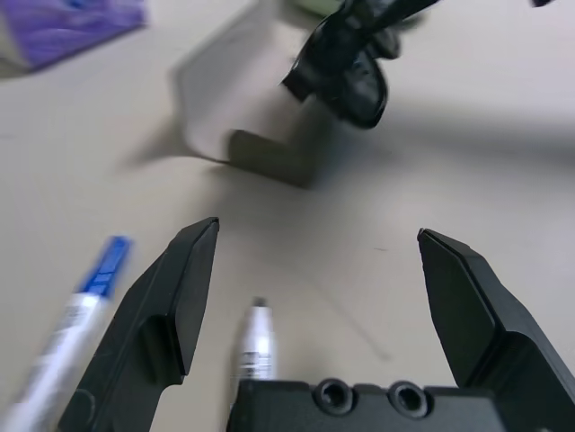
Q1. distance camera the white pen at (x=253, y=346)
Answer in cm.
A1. 15.1 cm

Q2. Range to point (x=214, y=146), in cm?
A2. 23.9 cm

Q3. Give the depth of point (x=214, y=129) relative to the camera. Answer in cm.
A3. 24.8 cm

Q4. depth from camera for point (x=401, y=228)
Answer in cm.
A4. 21.2 cm

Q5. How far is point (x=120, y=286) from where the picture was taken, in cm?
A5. 17.6 cm

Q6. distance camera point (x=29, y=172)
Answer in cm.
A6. 21.6 cm

